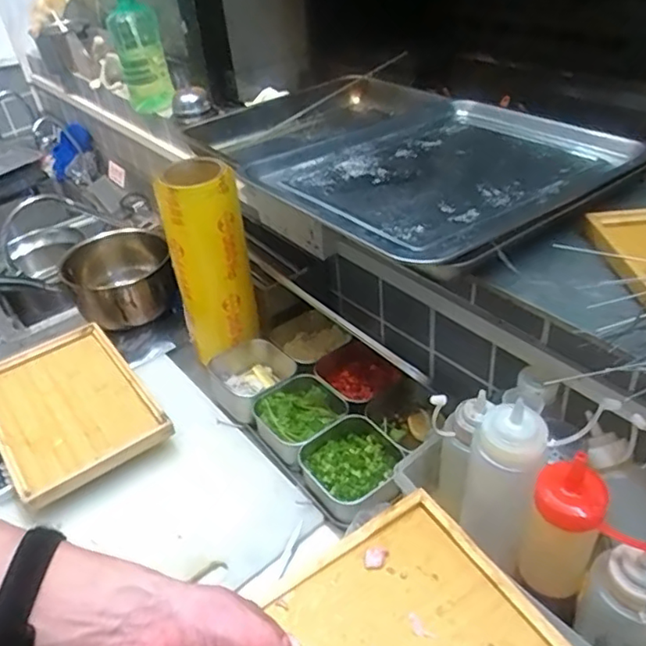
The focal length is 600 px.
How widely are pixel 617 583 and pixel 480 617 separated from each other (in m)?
0.114

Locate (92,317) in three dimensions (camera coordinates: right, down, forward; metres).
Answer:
(-0.376, -0.009, 0.980)

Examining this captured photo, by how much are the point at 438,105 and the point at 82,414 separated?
0.695 metres

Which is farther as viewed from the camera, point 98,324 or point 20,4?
point 20,4

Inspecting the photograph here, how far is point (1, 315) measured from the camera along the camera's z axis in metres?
1.128

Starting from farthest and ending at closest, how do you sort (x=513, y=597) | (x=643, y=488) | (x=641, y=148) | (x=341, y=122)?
(x=341, y=122)
(x=641, y=148)
(x=643, y=488)
(x=513, y=597)

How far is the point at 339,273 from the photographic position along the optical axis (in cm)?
92.3

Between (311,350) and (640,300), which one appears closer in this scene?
(640,300)

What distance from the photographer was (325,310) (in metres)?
0.744

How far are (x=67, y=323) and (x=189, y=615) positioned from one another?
791 millimetres

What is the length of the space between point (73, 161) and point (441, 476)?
1.300 m

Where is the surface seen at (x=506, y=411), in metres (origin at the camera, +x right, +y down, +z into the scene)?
(0.161, 0.077, 0.533)

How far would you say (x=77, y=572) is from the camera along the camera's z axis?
0.371 meters

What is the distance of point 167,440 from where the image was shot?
2.681 feet

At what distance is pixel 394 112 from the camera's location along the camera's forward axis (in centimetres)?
100.4

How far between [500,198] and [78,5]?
140.4cm

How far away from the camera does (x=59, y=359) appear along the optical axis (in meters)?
0.892

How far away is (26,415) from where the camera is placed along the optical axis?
81.3 centimetres

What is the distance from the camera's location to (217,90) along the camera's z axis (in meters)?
1.239

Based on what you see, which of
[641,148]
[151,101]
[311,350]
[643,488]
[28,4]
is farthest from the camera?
[28,4]

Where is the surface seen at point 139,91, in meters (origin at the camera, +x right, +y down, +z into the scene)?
(-0.364, -0.461, 1.183)

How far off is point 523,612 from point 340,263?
533 millimetres

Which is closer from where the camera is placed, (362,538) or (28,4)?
(362,538)
